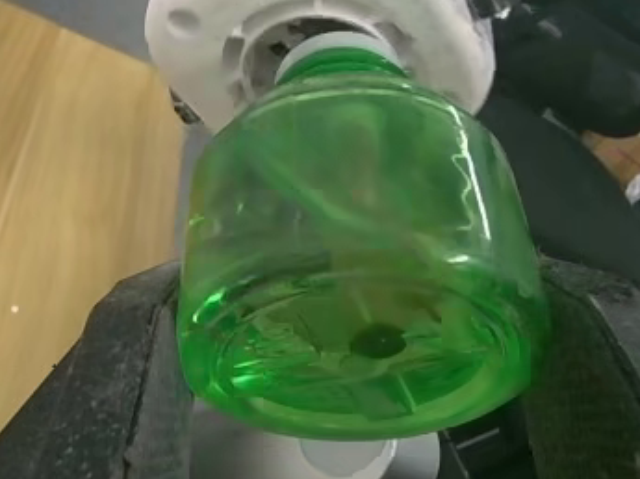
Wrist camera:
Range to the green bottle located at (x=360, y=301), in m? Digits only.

0.075

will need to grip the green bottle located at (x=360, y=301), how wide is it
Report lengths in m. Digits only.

0.038

